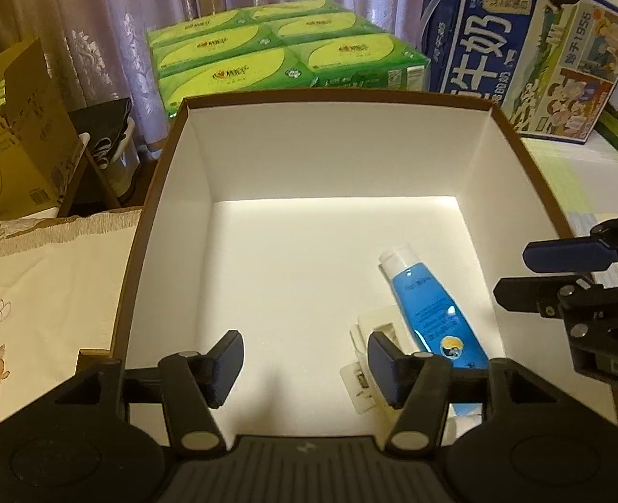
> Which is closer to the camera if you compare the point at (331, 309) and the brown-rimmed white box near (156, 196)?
brown-rimmed white box near (156, 196)
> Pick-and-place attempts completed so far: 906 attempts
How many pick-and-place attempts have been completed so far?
So far, 906 attempts have been completed.
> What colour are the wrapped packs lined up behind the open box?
Mostly green
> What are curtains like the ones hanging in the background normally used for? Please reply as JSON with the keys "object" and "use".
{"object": "curtain", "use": "covering a window to block light and give privacy"}
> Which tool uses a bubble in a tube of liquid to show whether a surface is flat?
A spirit level
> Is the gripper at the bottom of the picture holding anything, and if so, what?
It doesn't appear to be holding anything
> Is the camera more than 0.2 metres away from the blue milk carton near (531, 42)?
Yep.
